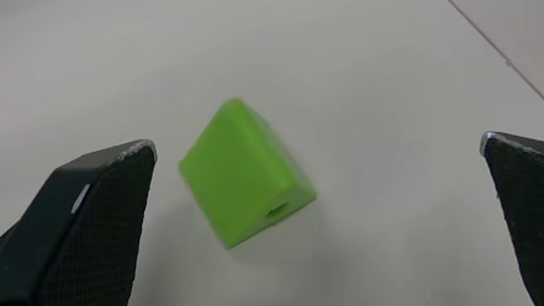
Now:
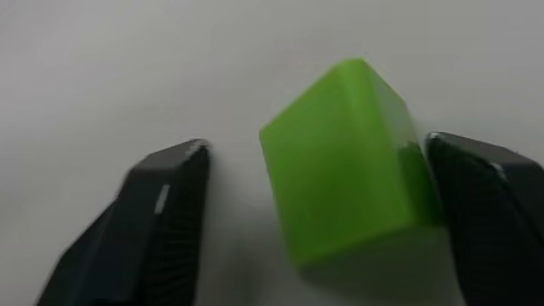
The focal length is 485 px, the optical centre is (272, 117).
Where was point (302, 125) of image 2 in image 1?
[201, 148]
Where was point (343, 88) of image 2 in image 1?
[227, 121]
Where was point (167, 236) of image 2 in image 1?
on the gripper
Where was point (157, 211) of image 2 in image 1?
on the gripper
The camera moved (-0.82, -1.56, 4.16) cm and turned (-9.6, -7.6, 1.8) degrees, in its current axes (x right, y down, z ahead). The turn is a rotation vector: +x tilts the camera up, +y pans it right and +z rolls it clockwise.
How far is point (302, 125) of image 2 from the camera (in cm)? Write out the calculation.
Match in image 1: (201, 148)
Lens distortion: small
Without the rotation = (201, 148) rotated by (9.6, 7.6, -1.8) degrees = (266, 68)
Disparity in y = 68 - 125 = -57 px
Pixels from centre = 68 - 117 = -49 px
Depth = (focal length × move down - pixels from centre × move ahead) / disparity = (485 × (-1.56) - (-49) × 4.16) / (-57) = (-756.6 - (-203.84)) / (-57) = -552.76 / (-57) = 9.7 cm
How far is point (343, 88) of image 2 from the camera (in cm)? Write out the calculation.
Match in image 1: (227, 121)
Lens distortion: small
Without the rotation = (227, 121) rotated by (9.6, 7.6, -1.8) degrees = (290, 40)
Disparity in x = 290 - 343 = -53 px
Pixels from centre = 290 - 272 = 18 px
Depth = (focal length × move right - pixels from centre × move ahead) / disparity = (485 × (-0.82) - 18 × 4.16) / (-53) = (-397.7 - 74.88) / (-53) = -472.58 / (-53) = 8.9 cm
